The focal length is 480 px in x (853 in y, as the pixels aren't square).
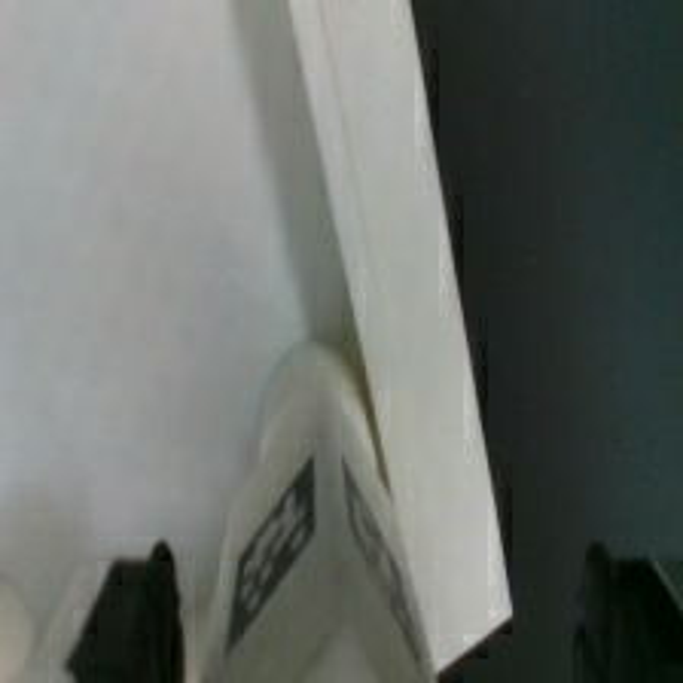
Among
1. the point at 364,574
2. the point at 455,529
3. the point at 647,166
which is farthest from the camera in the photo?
the point at 647,166

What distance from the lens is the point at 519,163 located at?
154mm

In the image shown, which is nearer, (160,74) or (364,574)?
(364,574)

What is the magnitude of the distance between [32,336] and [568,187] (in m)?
0.170

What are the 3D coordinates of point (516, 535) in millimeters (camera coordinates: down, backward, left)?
(40, -174, -61)

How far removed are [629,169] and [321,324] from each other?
0.104 m

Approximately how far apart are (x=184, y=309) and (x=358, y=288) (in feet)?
0.192

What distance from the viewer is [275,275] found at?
0.495 ft

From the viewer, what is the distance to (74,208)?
14.3cm

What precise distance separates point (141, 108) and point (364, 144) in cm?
6.8

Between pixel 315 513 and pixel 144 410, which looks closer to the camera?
pixel 315 513

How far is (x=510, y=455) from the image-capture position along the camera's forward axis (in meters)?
0.169

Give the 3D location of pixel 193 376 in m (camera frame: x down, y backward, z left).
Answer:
(0.007, -0.153, 0.049)

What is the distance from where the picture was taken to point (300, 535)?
82 millimetres

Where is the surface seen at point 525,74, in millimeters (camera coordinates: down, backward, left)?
(-46, -150, -56)

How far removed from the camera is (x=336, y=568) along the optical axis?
0.244ft

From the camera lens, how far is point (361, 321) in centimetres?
12.7

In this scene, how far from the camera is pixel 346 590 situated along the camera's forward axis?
71 mm

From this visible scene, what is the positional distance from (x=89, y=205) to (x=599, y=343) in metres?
0.166

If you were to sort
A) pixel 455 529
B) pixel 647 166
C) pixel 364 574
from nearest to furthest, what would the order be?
pixel 364 574 → pixel 455 529 → pixel 647 166

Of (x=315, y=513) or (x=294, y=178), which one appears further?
(x=294, y=178)

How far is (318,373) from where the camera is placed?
5.37 inches

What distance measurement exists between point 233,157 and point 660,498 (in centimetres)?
16.5
